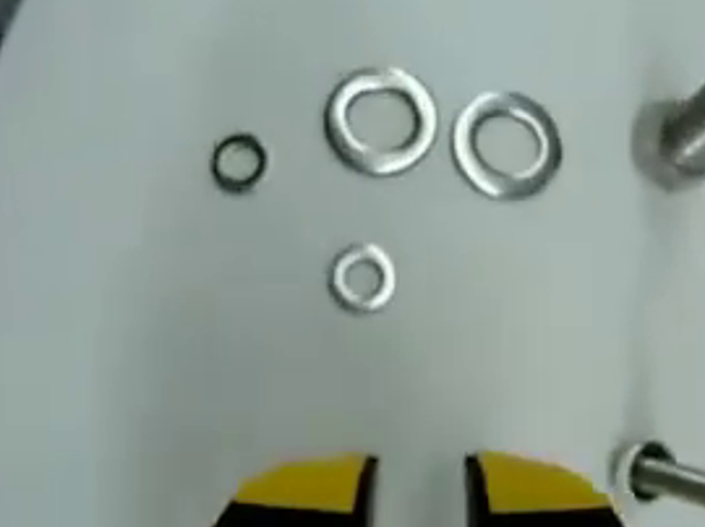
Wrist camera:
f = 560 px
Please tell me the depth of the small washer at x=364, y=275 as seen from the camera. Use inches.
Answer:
about 6.2in
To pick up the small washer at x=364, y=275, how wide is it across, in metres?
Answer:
about 0.019m
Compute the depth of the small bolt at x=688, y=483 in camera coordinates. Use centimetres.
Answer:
about 11.4cm
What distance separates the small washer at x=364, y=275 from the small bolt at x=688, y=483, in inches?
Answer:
about 4.2in
